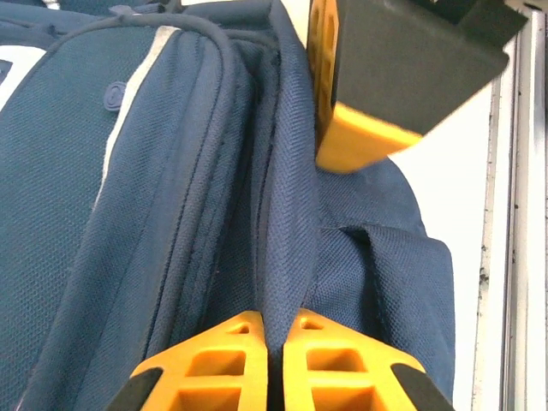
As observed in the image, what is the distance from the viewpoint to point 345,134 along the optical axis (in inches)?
4.20

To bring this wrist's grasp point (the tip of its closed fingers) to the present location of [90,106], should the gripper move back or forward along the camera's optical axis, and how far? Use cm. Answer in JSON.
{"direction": "forward", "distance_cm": 5.7}

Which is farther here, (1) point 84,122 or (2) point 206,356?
(1) point 84,122

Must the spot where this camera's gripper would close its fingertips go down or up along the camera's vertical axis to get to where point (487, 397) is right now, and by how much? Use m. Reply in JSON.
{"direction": "down", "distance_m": 0.073}

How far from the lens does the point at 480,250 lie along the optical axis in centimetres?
21.8

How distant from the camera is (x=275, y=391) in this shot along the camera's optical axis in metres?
0.069

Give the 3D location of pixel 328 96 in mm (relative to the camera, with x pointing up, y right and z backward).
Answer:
(34, 18, -104)

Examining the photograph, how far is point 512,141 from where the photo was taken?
0.810ft

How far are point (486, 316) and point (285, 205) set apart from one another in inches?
7.39

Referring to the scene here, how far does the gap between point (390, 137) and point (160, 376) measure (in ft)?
0.296

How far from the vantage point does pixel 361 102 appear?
0.320ft

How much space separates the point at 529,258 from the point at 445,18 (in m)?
0.200

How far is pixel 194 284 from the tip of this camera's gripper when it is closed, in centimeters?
3.1

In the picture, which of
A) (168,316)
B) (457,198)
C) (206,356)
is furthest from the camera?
(457,198)

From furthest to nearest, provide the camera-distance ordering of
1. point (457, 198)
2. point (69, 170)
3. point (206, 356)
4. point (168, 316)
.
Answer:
point (457, 198) → point (69, 170) → point (168, 316) → point (206, 356)

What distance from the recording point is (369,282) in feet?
0.381

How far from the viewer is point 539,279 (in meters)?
0.208

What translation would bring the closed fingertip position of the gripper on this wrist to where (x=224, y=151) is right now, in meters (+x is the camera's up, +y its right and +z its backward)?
(0.053, -0.018, -0.023)

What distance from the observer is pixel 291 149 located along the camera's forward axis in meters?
0.088

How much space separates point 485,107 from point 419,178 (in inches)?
3.40

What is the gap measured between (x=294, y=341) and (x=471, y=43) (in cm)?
8.2

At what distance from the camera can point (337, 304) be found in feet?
0.364

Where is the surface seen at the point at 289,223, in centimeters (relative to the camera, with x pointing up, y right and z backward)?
(-0.5, 0.5, -8.3)

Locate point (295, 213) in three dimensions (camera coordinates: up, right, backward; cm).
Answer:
(-0.2, 0.6, -8.5)

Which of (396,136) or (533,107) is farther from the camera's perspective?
(533,107)

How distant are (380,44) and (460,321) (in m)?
0.183
